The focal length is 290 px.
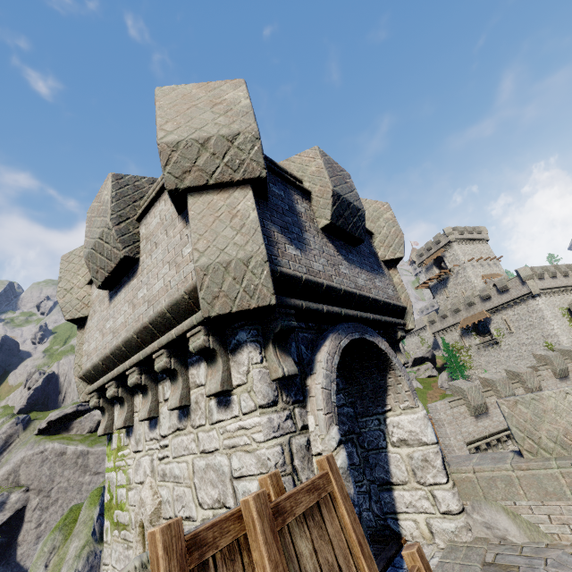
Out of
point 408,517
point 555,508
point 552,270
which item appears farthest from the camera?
point 552,270

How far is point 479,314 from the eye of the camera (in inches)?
1861

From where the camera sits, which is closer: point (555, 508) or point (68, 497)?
point (555, 508)

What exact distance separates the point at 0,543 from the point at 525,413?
6777cm

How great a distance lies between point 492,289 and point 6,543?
83322mm

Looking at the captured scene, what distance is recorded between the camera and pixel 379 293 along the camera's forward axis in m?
6.27

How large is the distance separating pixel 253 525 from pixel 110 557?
5.36 metres

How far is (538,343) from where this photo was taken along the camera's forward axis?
4028cm

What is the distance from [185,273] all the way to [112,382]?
307 cm

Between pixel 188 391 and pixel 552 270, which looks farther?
pixel 552 270

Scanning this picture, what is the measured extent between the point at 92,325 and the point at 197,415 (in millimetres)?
3872

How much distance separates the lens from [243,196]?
12.7 feet

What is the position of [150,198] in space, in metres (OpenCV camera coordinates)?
(-2.32, -1.49, 4.90)

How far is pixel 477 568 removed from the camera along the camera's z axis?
13.7 feet

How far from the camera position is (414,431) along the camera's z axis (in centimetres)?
568

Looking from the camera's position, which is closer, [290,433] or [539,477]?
[290,433]

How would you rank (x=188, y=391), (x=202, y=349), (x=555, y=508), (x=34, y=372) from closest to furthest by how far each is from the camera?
1. (x=202, y=349)
2. (x=188, y=391)
3. (x=555, y=508)
4. (x=34, y=372)

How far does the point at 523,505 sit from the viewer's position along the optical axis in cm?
473

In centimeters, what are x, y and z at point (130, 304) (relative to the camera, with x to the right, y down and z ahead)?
(-270, 32, 497)

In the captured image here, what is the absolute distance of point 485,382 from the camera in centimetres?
2114

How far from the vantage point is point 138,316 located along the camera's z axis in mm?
4656

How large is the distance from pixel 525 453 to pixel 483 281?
5981 cm

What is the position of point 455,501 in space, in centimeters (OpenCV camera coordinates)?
(304, 387, 513)
